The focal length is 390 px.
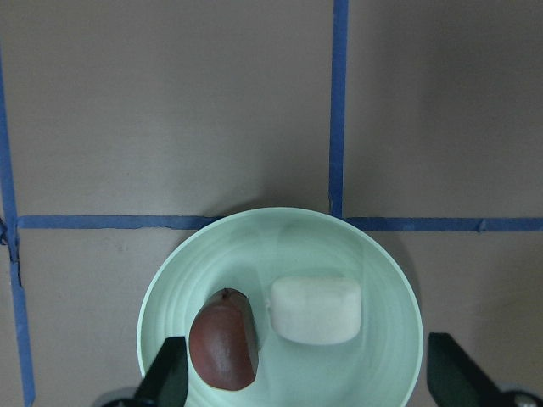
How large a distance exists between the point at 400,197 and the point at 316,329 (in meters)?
0.115

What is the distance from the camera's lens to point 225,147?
10.99 inches

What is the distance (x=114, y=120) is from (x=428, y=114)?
8.63 inches

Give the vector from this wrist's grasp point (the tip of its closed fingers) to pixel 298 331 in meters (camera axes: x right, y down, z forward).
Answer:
(0.006, 0.037, 0.133)

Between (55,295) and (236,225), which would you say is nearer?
(236,225)

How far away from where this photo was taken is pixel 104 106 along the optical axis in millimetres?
275

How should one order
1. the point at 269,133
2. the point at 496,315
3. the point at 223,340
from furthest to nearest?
the point at 496,315, the point at 269,133, the point at 223,340

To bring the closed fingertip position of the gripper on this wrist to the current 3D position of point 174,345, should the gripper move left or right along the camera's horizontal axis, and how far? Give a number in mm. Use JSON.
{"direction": "left", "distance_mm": 47}

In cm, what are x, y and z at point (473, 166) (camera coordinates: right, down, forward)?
(14.2, -2.7, 28.0)

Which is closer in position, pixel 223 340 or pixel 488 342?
pixel 223 340

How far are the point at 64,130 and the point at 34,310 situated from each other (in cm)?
14.1

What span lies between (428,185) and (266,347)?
170 millimetres

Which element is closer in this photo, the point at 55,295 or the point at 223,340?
the point at 223,340

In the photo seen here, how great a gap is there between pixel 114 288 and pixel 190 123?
13.7 centimetres

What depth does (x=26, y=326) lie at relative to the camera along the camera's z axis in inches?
11.93

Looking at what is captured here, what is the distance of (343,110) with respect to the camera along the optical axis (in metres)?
0.274

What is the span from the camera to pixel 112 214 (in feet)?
0.944

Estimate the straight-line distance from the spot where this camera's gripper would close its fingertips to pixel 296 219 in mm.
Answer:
117

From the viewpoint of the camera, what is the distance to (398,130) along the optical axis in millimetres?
276

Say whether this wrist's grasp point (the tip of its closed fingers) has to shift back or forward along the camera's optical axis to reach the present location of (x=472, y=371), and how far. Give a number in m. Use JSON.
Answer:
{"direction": "back", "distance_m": 0.043}

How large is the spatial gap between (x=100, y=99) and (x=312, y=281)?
199 mm

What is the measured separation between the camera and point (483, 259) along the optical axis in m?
0.291

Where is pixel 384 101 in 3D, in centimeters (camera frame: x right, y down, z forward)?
(7.7, -7.2, 27.3)

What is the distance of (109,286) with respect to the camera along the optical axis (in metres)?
0.297

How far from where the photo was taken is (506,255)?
0.291 m

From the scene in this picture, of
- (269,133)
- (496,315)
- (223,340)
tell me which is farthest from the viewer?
(496,315)

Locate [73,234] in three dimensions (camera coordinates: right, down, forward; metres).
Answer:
(-0.148, 0.022, 0.291)
